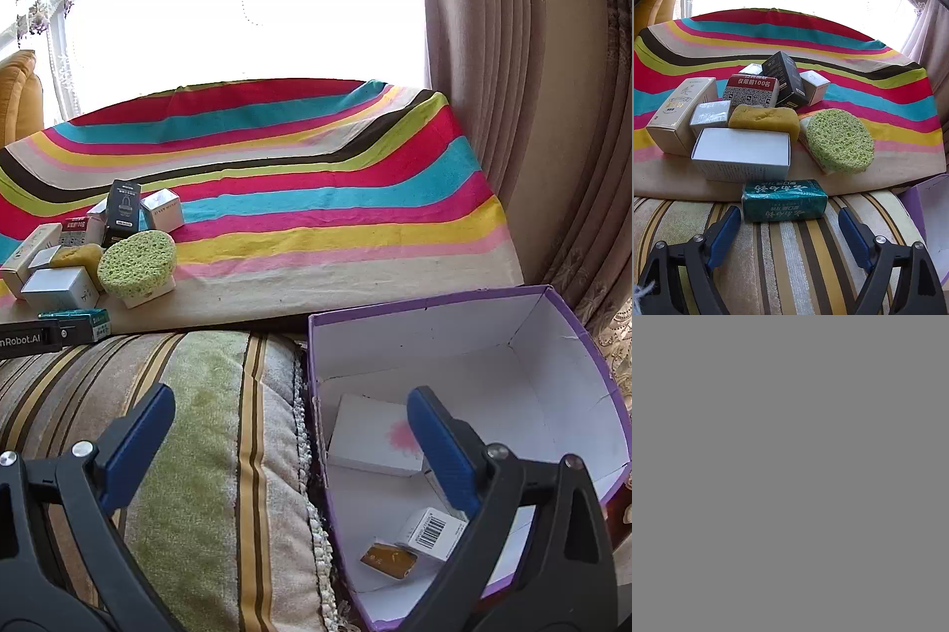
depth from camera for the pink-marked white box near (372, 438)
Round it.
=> About 26 cm
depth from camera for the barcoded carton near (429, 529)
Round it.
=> About 20 cm
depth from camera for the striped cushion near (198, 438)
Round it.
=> About 14 cm
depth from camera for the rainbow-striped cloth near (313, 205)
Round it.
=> About 38 cm
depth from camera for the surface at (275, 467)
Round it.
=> About 15 cm
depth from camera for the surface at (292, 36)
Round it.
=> About 48 cm
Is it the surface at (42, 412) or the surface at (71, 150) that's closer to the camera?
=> The surface at (42, 412)
